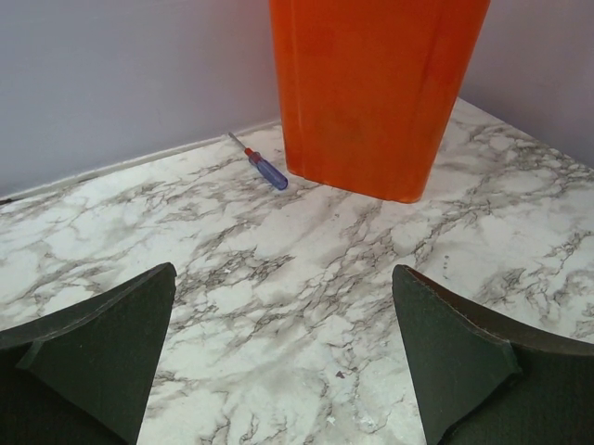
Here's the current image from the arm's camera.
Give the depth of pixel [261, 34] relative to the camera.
About 64.3 cm
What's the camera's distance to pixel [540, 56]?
About 68.0 cm
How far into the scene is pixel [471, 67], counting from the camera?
About 81.0 cm
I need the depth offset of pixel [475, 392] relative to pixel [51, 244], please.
About -43.7 cm
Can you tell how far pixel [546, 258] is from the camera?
About 49.2 cm
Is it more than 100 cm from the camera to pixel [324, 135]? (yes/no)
No
